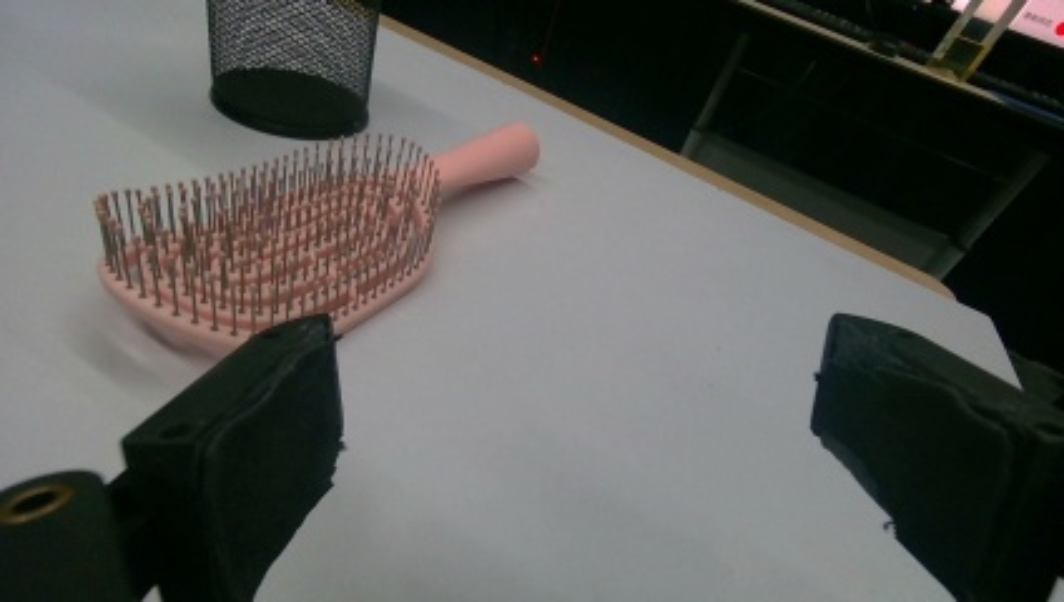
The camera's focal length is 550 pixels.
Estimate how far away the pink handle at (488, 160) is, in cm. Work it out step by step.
Real size: about 2.3 cm
Endpoints: (482, 136), (493, 179)
Size in pixels = sqrt((493 - 482)^2 + (179 - 136)^2) = 44 px
Distance from the camera = focal length * real size / size in pixels = 550 * 2.3 / 44 = 28.8 cm
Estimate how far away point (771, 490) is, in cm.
18.9
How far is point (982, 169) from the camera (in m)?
1.40
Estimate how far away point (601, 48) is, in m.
1.78
